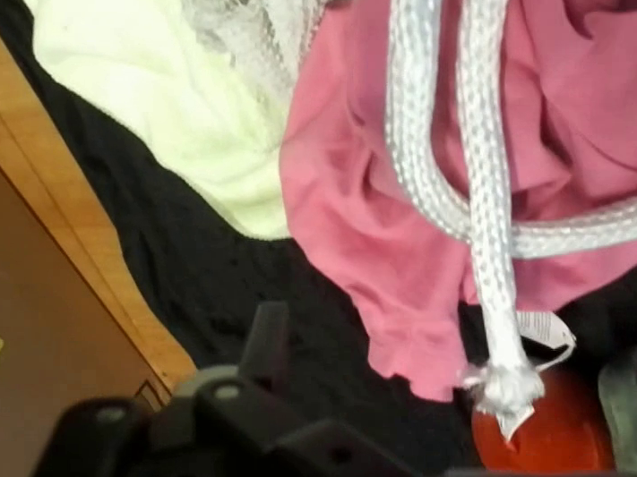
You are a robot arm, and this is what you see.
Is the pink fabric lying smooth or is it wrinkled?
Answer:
The pink fabric is wrinkled.
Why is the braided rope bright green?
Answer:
The braided rope isn't green; it is white or silvery.
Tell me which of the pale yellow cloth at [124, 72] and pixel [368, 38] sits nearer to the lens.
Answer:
pixel [368, 38]
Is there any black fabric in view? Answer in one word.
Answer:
Yes
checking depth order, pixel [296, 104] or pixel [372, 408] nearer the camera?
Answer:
pixel [296, 104]
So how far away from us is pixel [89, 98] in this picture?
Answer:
0.376 metres
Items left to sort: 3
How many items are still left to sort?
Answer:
There are 3 items left to sort.
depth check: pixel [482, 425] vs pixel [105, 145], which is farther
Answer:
pixel [105, 145]
